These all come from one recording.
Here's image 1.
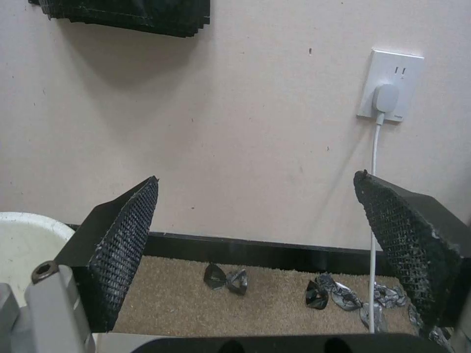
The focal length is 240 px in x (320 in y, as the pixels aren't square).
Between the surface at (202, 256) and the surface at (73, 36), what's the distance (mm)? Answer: My estimate is 423 millimetres.
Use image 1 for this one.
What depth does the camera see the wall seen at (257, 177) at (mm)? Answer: Roughly 504 millimetres.
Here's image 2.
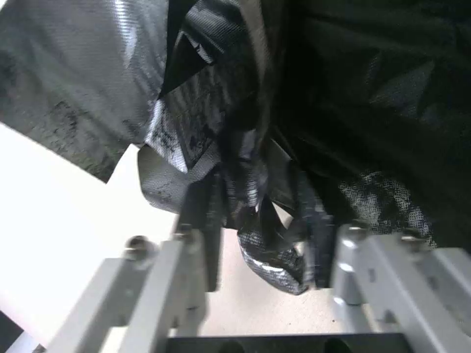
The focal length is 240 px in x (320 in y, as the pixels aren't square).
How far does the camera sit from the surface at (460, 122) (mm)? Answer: Its depth is about 133 millimetres.
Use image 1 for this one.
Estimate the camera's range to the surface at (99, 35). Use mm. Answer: The depth is 405 millimetres.
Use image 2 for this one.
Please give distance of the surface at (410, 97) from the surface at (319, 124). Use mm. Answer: Approximately 53 millimetres.
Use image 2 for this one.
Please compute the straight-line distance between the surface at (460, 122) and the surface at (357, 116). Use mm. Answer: Best guess: 54 millimetres.
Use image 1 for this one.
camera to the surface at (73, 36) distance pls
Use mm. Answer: Its depth is about 405 millimetres.
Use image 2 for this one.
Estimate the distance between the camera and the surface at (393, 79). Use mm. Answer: The surface at (393, 79) sits about 140 millimetres away.
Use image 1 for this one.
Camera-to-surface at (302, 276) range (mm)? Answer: 566 millimetres or so.
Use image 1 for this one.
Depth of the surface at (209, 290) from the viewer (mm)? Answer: It's roughly 530 millimetres from the lens.
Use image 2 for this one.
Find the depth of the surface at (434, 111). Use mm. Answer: 136 millimetres.
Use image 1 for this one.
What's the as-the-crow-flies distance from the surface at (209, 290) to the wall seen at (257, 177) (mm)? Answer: approx 219 millimetres
